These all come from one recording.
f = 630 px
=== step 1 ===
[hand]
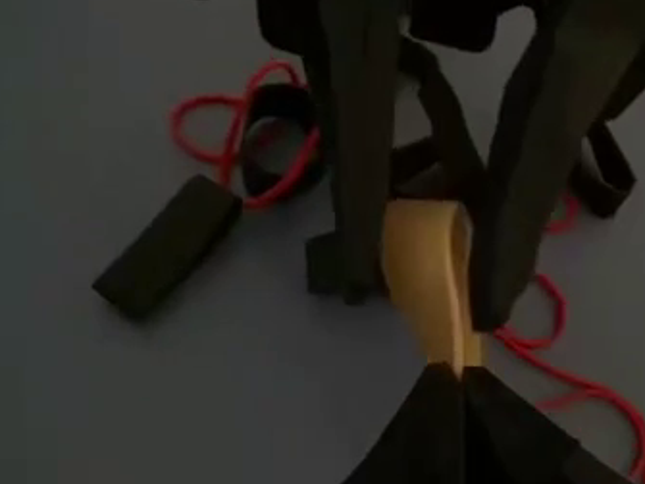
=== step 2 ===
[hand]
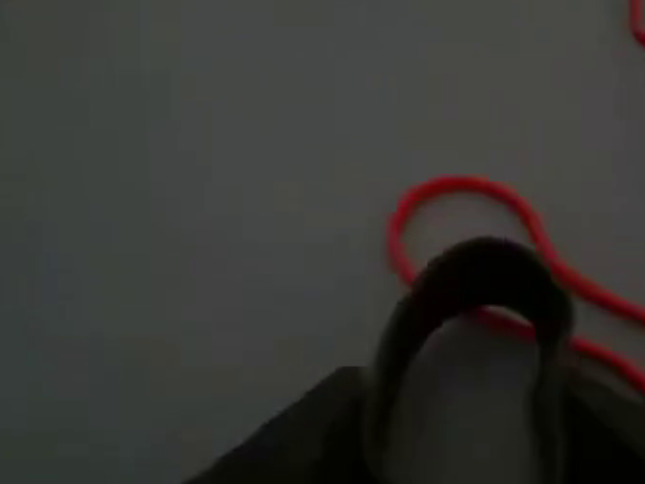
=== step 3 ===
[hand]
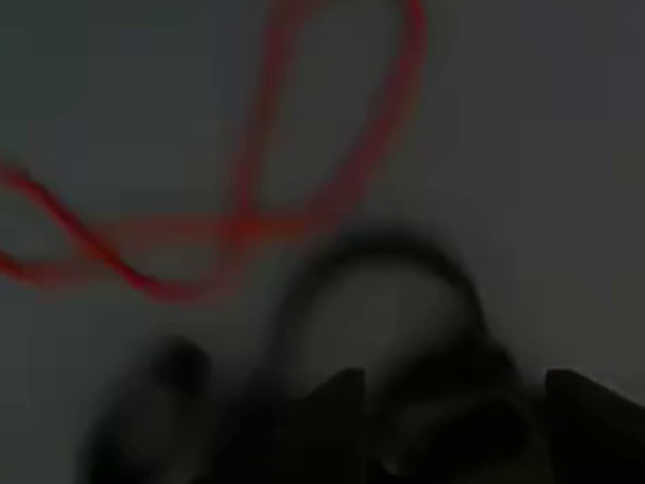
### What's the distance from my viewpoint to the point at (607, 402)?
0.083 m

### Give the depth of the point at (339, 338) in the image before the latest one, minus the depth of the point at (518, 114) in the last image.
-0.021 m

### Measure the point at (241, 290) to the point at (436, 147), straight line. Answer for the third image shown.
0.062 m

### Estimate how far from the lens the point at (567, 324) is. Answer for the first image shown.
0.241 m

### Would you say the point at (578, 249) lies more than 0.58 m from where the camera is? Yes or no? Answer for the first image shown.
No

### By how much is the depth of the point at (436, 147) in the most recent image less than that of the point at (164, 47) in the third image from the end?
0.151 m

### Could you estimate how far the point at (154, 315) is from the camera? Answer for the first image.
0.226 m

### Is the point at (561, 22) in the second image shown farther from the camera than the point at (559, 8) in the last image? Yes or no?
Yes

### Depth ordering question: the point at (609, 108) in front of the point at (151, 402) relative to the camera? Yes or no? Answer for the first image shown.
Yes

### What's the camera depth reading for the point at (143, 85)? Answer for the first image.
0.283 m

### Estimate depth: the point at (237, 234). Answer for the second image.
0.142 m

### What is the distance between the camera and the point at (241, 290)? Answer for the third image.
0.166 m

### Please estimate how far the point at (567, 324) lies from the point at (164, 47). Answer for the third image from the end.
0.214 m

